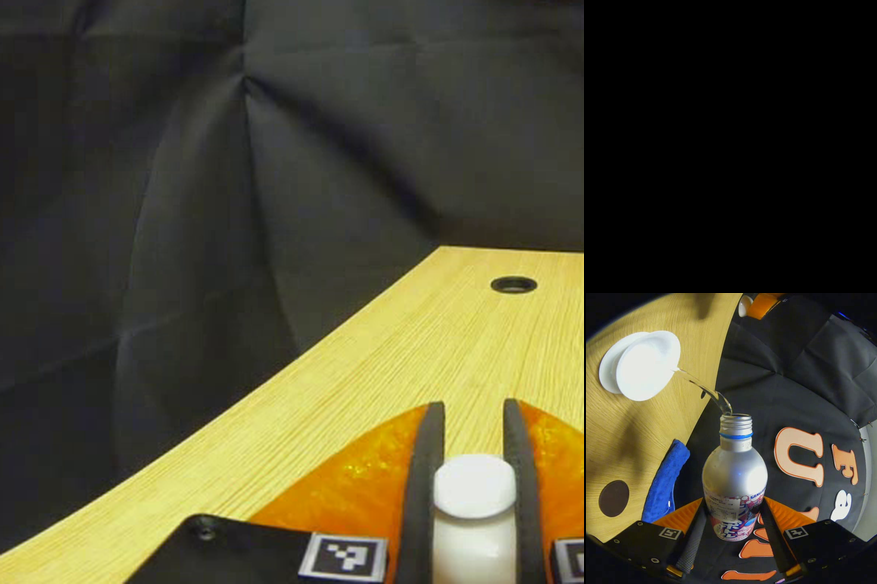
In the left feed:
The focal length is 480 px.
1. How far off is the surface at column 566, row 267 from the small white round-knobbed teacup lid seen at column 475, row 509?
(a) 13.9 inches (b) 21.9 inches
b
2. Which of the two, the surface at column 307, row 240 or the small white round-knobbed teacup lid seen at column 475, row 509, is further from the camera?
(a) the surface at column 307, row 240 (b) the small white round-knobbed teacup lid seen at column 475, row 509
a
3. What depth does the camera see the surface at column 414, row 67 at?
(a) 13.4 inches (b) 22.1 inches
b
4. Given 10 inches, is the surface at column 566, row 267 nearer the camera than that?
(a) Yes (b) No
b
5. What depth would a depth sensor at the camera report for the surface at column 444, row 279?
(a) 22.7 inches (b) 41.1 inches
a
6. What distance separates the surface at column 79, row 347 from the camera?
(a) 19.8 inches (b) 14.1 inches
a
